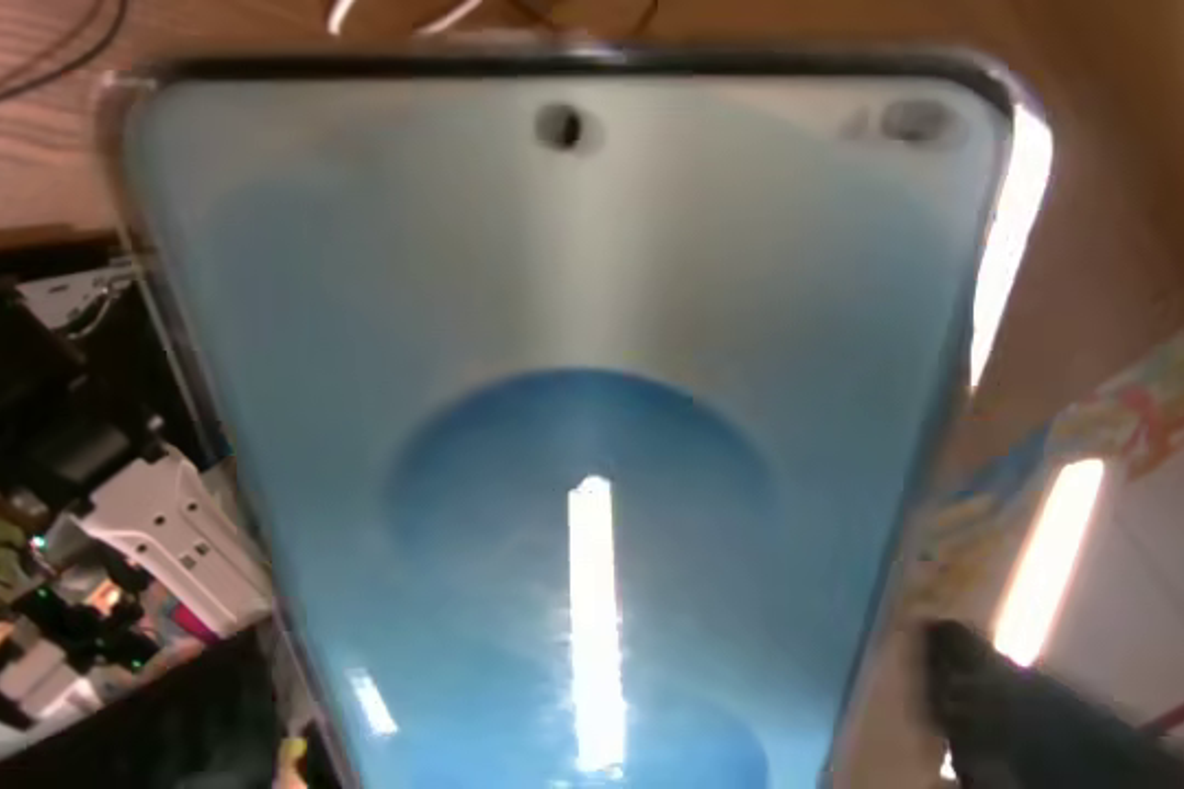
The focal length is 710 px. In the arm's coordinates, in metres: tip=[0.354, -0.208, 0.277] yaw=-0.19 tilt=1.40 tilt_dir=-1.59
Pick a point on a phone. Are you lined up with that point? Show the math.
Phone: pixel (577, 375)
Spot straight below the gripper: (611, 641)
Offset right in the picture: about 0.023 m (measured parallel to the ground, though from here the point appears left of the landing spot)
Offset up in the picture: about 0.011 m
Picture right, in the arm's axes = (cos(yaw), sin(yaw)) = (cos(-0.19), sin(-0.19)) = (0.982, -0.189)
Picture up, in the arm's axes = (-sin(yaw), cos(yaw)) = (0.189, 0.982)
Move = offset right * picture right + offset up * picture up = 0.023 * (0.982, -0.189) + 0.011 * (0.189, 0.982) = (0.025, 0.006) m
New position = tip + move = (0.354, -0.208) + (0.025, 0.006) = (0.379, -0.202) m
Distance to move = sqrt(0.025^2 + 0.006^2) = 0.026 m
Lined up (within 0.02 m)? 0.026 >= 0.02, so no
